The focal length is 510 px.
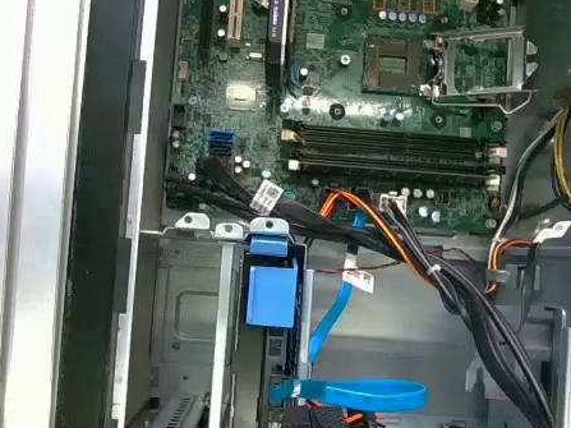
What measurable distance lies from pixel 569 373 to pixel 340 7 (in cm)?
28.8

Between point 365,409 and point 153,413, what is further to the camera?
point 153,413

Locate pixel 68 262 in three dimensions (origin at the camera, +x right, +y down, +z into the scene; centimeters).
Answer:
(-8.9, 2.0, 20.5)

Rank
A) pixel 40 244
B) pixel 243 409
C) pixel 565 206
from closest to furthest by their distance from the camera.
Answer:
pixel 243 409 < pixel 565 206 < pixel 40 244

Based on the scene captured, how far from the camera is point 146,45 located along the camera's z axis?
21.9 cm

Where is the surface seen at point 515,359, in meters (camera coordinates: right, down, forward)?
(0.127, 0.080, 0.277)

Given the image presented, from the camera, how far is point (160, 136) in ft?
1.133

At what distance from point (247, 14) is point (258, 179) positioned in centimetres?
12.2

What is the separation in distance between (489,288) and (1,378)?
1.188ft

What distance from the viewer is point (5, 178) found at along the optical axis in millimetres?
382

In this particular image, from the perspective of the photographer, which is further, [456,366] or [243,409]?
[456,366]

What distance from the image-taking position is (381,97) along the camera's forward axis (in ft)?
1.240

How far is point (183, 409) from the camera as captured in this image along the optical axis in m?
0.325

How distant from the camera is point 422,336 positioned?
0.384 m

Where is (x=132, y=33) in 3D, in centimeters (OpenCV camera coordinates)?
(-6.5, -7.6, 21.4)

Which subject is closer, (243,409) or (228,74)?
(243,409)

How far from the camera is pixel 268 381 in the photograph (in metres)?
0.223

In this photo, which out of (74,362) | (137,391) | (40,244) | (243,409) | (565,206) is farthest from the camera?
(40,244)

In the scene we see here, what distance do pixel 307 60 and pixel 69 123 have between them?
0.612 ft

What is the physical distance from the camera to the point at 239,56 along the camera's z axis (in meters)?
0.375

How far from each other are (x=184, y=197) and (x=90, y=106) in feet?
0.491

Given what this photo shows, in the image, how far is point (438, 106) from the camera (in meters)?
0.378

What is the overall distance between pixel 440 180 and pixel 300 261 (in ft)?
0.549
